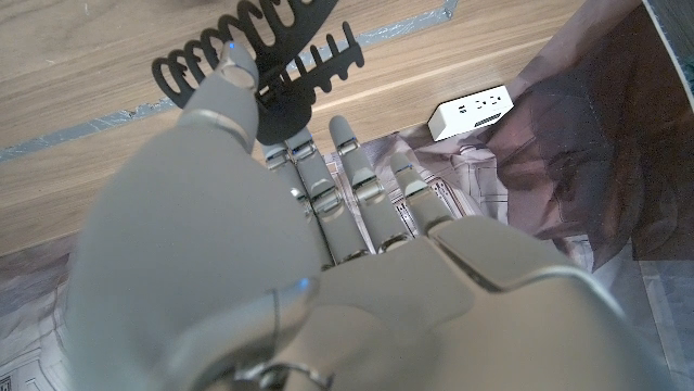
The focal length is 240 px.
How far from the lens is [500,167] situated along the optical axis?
53.5cm

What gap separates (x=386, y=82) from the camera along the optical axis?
36.5cm

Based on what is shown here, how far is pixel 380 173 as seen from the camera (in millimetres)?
545

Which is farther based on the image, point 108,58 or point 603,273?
point 603,273

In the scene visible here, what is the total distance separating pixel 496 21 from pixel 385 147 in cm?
27.8

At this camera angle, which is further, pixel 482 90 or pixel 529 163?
pixel 529 163

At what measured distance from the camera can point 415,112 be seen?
48.5 cm

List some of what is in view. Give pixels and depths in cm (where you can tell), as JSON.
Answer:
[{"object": "strip", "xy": [472, 112], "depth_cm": 47.2}, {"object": "clip", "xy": [266, 59]}]

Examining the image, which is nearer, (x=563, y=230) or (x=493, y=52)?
(x=493, y=52)

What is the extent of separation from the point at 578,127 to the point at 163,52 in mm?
721

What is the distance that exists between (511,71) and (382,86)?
0.261m

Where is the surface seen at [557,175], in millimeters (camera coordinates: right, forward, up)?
(465, 521, 51)

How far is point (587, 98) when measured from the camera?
50.5cm

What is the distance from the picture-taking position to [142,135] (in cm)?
31.6

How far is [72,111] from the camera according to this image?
25.4cm

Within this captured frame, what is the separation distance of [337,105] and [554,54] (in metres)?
0.495

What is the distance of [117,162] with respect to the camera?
0.351 m

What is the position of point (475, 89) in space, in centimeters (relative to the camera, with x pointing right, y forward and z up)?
(25.6, 46.4, 19.6)
